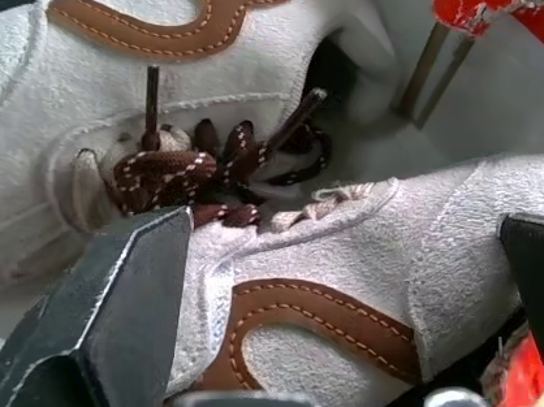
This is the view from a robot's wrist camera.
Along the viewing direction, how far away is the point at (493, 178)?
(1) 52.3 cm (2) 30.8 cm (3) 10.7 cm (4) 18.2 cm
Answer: 3
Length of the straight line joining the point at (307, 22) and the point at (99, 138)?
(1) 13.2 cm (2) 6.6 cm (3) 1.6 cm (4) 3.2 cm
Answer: 2
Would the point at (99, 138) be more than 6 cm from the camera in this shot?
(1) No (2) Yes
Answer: 2
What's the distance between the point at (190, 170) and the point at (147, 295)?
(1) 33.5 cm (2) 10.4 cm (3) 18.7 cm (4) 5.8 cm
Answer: 4
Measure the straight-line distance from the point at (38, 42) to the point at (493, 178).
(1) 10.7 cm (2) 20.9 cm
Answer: 1
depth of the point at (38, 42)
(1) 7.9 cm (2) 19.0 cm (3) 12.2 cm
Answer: 3
